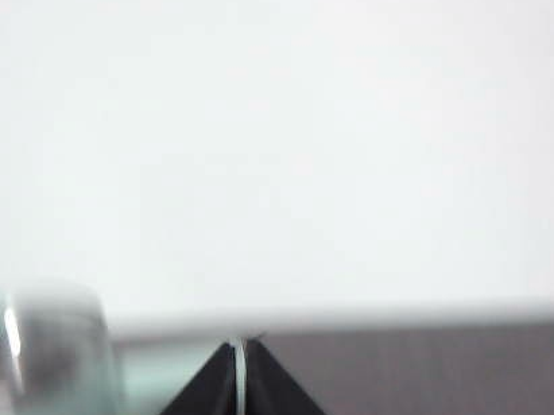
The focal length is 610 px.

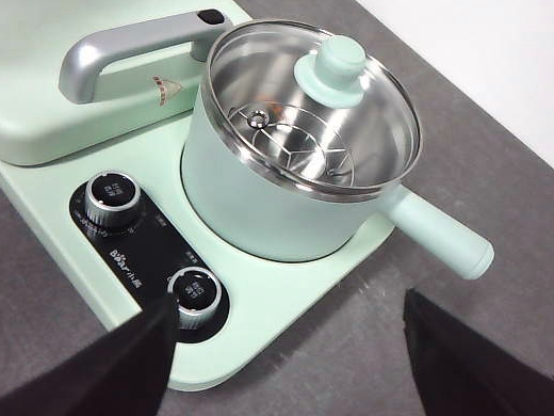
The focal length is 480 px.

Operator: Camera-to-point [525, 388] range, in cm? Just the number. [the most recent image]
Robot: 8
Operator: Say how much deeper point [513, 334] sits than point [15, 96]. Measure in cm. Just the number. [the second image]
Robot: 14
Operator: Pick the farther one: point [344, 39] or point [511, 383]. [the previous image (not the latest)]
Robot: point [344, 39]
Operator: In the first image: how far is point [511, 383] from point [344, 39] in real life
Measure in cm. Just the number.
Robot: 39
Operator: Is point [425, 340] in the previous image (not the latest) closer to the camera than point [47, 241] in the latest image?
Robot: no
